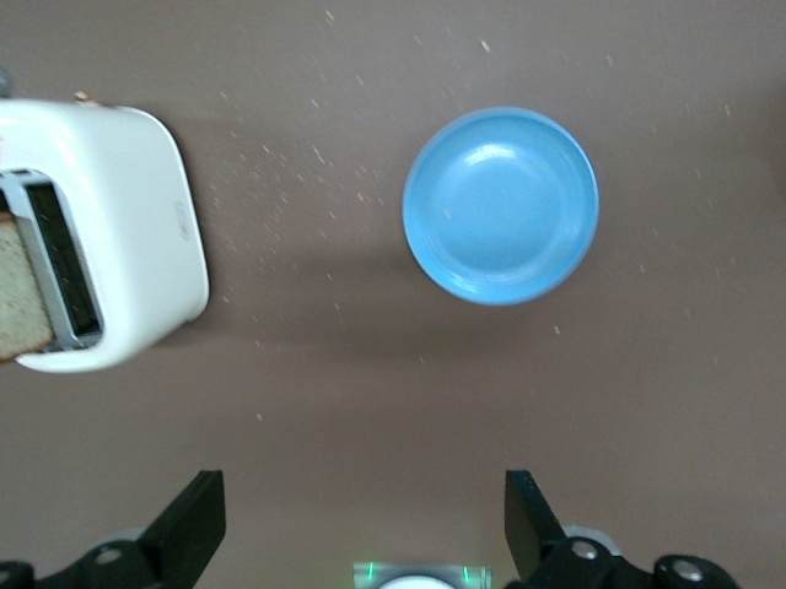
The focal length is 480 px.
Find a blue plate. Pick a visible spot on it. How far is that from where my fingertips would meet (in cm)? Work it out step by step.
Where the fingertips would meet: pixel (367, 479), depth: about 16.4 cm
Blue plate: pixel (500, 193), depth: about 50.0 cm
Forward = object depth - fingertip depth = 50.0 - 16.4 = 33.6 cm
Right of the fingertips: about 11.9 cm
Down from the fingertips: about -17.4 cm
Distance = sqrt(forward^2 + right^2 + down^2) = sqrt(33.6^2 + 11.9^2 + (-17.4)^2) = 39.7 cm
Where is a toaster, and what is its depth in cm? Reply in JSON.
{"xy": [93, 184], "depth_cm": 36.7}
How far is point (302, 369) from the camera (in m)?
0.581
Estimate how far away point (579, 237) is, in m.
0.497
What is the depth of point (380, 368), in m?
0.576
